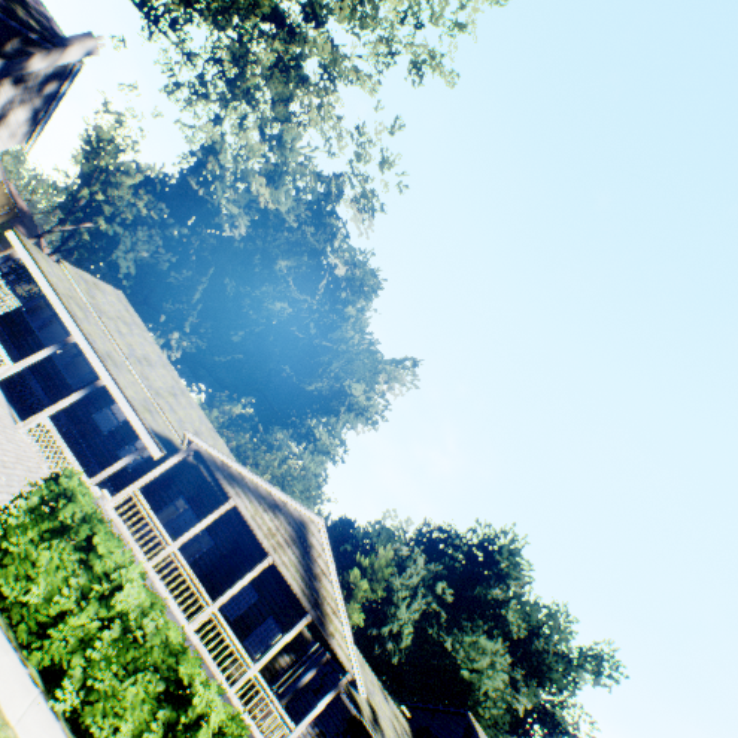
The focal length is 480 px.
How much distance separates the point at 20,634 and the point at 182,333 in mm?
45375

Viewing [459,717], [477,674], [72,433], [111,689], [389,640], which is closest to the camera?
[111,689]

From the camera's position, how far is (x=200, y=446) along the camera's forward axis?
1774 centimetres

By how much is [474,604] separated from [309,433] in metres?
23.8

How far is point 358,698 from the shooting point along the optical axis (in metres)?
24.6

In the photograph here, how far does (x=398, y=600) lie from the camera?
4583 centimetres

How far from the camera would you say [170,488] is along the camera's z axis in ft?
67.2

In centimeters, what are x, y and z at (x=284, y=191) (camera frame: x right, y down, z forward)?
(-906, -1867, 4844)

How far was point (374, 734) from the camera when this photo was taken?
929 inches

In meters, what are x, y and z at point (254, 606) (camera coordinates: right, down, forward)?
(-5.25, 10.57, 21.74)

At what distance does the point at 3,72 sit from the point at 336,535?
49608 millimetres

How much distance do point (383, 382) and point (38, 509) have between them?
5044 centimetres

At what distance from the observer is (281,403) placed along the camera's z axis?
200ft

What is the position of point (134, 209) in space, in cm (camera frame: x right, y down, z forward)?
(-2213, -1507, 4267)

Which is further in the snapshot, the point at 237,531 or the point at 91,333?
the point at 237,531

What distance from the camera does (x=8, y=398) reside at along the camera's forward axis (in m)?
17.5

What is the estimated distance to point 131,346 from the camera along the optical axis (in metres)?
22.5

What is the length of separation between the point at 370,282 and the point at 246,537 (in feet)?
122

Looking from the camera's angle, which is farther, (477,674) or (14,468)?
(477,674)

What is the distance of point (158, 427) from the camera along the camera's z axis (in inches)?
750

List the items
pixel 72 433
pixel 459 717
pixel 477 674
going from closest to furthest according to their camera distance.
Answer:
1. pixel 72 433
2. pixel 459 717
3. pixel 477 674

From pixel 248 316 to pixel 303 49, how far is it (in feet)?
117

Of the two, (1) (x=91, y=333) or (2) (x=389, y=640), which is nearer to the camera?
(1) (x=91, y=333)
